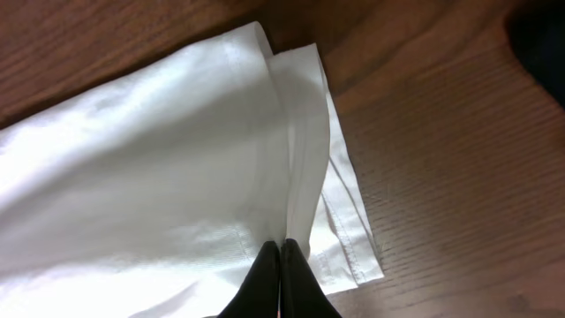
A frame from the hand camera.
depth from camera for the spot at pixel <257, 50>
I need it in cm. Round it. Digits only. 16
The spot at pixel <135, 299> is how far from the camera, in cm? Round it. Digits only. 23
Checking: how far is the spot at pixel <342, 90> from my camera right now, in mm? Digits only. 166
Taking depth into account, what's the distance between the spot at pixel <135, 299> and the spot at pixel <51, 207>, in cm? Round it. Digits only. 9
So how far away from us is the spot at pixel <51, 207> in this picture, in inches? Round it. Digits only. 8
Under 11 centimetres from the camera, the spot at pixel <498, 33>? No
